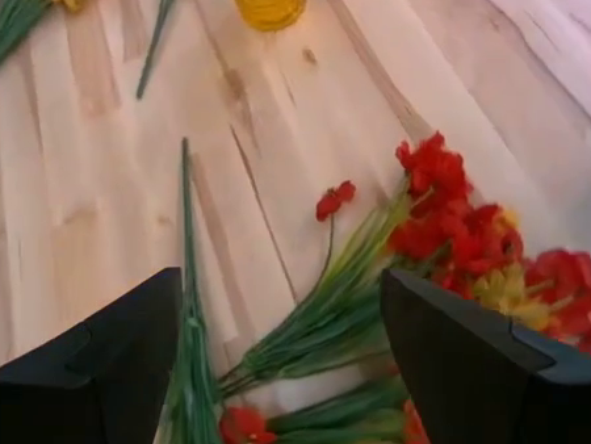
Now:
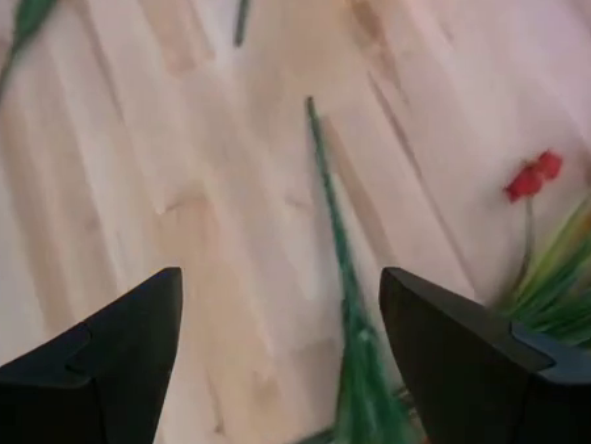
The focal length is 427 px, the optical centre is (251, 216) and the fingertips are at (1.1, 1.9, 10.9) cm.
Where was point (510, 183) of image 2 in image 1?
[317, 206]
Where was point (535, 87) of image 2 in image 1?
[346, 138]
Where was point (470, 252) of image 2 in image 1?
[289, 259]
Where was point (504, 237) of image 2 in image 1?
[316, 247]
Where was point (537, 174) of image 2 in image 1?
[338, 198]
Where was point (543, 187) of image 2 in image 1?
[340, 208]
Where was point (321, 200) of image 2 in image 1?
[182, 218]
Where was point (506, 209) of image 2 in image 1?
[317, 225]
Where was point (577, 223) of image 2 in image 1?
[360, 236]
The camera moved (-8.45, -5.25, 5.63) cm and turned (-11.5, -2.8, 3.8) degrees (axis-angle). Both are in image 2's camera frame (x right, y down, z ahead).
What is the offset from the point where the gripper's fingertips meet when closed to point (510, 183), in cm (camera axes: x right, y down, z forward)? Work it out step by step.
Same point in image 1: (317, 206)
Lens distortion: small
With the camera's turn undone = (317, 206) rotated by (11.5, 2.8, -3.8) degrees = (337, 113)
Parallax in x = 337 − 510 = -173 px
Pixels from centre = 337 − 251 = 86 px
Depth = (focal length × move right − pixels from centre × move ahead) / parallax = (427 × (-8.45) − 86 × 5.63) / (-173) = (-3608.15 − 484.18) / (-173) = -4092.33 / (-173) = 23.7 cm
Right of the camera ≈ 14.6 cm
Down from the camera ≈ -1.8 cm
Offset = (right, down, depth) − fingertips = (14.6, -1.8, 23.7) − (1.1, 1.9, 10.9) = (13.5, -3.7, 12.8) cm
Between the fingers? no
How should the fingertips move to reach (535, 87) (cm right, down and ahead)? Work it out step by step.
Same point in image 1: (346, 138)
Lens distortion: small
With the camera's turn undone = (346, 138) rotated by (11.5, 2.8, -3.8) degrees = (366, 36)
Parallax in x = 366 − 535 = -169 px
Pixels from centre = 366 − 251 = 115 px
Depth = (focal length × move right − pixels from centre × move ahead) / parallax = (427 × (-8.45) − 115 × 5.63) / (-169) = (-3608.15 − 647.45) / (-169) = -4255.6 / (-169) = 25.2 cm
Right of the camera ≈ 17.0 cm
Down from the camera ≈ -7.7 cm
Offset = (right, down, depth) − fingertips = (17.0, -7.7, 25.2) − (1.1, 1.9, 10.9) = (15.9, -9.6, 14.3) cm
Between the fingers? no
